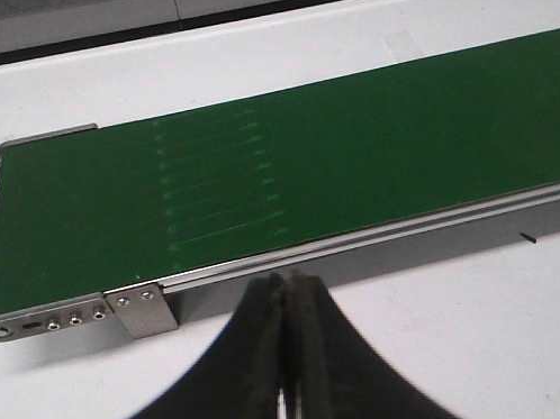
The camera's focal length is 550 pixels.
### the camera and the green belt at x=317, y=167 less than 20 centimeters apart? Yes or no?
No

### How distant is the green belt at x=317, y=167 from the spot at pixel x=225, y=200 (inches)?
The distance is about 2.8 inches.

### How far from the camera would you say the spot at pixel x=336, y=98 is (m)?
Maybe 0.440 meters.

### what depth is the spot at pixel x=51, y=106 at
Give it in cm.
That's 56.1 centimeters.

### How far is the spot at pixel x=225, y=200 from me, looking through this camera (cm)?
Estimated at 39.0 centimeters.

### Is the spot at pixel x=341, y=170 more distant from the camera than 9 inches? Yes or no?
Yes

